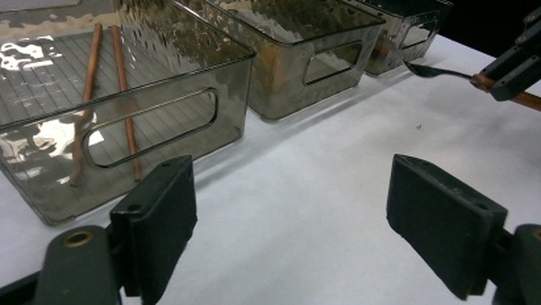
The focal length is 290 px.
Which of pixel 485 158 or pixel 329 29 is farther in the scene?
pixel 329 29

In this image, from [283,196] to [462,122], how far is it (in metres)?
0.245

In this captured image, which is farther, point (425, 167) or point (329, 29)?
point (329, 29)

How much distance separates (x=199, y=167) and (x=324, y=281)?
118 mm

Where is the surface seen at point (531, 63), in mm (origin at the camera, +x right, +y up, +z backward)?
(221, 75, -241)

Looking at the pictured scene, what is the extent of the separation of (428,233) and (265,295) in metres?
0.106

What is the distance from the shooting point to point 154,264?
2.64 inches

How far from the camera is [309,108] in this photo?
295mm

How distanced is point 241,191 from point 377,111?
18.8 centimetres

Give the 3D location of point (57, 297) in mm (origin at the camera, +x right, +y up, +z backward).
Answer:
(-35, -24, -46)

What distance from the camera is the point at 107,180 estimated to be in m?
0.170

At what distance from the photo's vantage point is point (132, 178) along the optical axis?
7.17 inches

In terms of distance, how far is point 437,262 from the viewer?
7.9 centimetres

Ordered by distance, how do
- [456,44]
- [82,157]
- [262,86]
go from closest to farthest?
[82,157] < [262,86] < [456,44]

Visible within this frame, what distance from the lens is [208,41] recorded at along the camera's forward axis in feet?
0.758

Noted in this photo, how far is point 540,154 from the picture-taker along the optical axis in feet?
0.975

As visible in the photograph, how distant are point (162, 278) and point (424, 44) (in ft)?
1.510

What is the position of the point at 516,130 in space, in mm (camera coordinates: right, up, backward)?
(282, 25, -325)

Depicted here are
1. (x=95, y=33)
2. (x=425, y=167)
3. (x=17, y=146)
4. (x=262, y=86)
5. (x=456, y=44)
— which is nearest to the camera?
(x=425, y=167)

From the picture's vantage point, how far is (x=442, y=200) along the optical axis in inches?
2.94

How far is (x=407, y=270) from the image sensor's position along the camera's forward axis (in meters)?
0.180

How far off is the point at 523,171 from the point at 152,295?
33.9cm

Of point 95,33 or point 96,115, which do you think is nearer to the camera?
point 96,115
